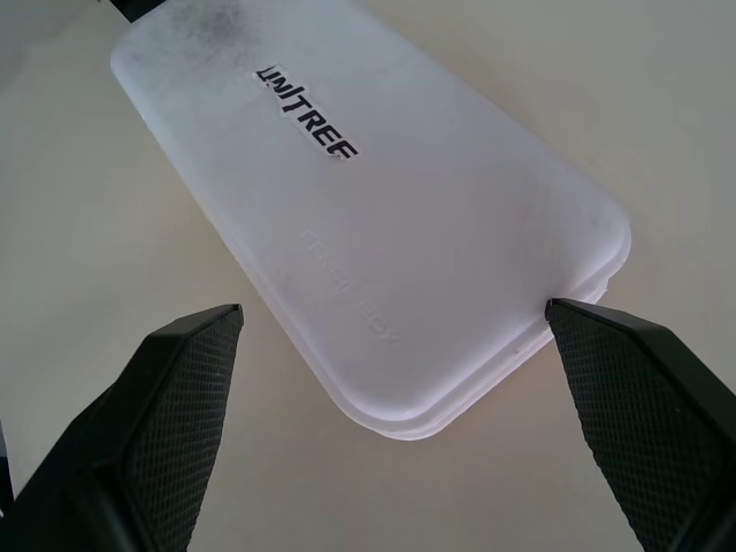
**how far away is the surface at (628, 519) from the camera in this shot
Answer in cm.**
7.2 centimeters.

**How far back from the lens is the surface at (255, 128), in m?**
0.145 meters.

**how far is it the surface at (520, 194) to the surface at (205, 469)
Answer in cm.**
9.2 centimeters.

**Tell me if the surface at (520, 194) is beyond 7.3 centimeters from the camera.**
Yes.

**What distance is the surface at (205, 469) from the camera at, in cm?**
7.8 centimeters.

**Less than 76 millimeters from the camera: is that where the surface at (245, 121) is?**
No.

